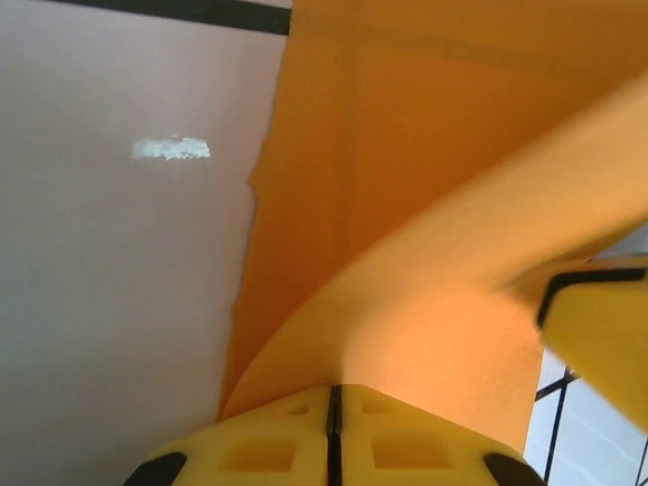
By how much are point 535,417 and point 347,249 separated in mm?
108

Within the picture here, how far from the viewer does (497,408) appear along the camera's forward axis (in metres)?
0.13

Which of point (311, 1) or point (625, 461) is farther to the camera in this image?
point (625, 461)

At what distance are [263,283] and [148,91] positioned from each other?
3.6cm

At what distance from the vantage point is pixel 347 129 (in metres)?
0.08

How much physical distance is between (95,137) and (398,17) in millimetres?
55

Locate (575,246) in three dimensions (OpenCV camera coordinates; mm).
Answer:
(75, 1, 130)

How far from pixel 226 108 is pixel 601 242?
0.416 ft

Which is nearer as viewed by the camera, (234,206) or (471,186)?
(234,206)

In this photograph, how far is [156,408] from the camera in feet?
0.24

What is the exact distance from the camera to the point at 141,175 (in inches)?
2.46

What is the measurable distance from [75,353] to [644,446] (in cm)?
27.1

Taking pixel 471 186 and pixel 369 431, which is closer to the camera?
pixel 369 431

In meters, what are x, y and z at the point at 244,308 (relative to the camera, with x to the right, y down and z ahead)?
(-0.014, 0.011, 0.077)

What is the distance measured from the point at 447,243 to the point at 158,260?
0.207ft

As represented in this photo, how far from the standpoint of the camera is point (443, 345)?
0.11m

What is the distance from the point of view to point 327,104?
0.250 feet

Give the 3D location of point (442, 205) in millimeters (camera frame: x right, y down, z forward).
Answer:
(26, -8, 97)

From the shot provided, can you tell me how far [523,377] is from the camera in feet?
0.44

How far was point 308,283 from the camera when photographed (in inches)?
3.28

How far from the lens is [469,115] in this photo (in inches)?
3.74

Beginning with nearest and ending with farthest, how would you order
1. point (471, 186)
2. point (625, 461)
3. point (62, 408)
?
1. point (62, 408)
2. point (471, 186)
3. point (625, 461)

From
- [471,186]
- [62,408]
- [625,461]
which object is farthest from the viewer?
[625,461]
